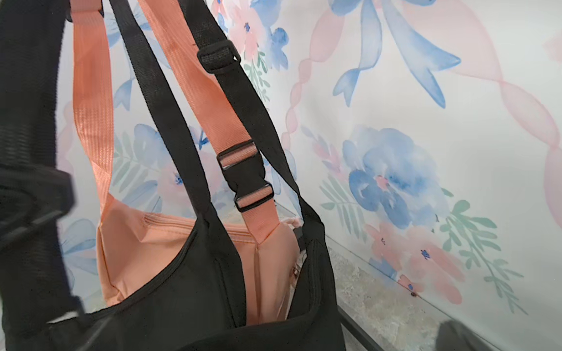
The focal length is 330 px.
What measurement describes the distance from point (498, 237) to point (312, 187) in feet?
0.98

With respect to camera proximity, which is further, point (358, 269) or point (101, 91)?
point (358, 269)

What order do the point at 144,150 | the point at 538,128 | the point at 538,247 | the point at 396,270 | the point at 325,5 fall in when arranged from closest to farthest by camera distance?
the point at 538,128, the point at 538,247, the point at 325,5, the point at 396,270, the point at 144,150

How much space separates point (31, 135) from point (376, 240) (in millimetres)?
451

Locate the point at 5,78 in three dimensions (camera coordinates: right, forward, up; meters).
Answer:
(-0.115, 0.136, 0.038)

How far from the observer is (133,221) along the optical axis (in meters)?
0.43

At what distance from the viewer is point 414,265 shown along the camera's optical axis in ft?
1.50

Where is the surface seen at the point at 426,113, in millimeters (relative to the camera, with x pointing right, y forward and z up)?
(154, 345, 62)

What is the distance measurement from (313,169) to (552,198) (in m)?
0.33

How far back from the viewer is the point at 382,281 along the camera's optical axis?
1.612ft

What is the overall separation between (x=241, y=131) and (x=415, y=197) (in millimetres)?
228

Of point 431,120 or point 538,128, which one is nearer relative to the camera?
point 538,128

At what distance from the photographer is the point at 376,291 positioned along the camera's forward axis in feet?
1.56

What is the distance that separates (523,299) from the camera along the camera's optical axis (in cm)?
34.6

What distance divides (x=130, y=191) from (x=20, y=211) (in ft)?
1.83

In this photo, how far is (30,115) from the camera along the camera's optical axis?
0.457ft

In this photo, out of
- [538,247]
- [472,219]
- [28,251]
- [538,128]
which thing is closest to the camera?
[28,251]

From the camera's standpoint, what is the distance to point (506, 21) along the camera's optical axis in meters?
0.25

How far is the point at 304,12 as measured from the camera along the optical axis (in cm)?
42.0

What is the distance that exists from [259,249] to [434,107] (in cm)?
23.3

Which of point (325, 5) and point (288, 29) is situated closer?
point (325, 5)

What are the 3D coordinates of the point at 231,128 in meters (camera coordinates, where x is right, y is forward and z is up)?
(-0.050, 0.331, 0.045)

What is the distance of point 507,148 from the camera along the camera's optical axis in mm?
295
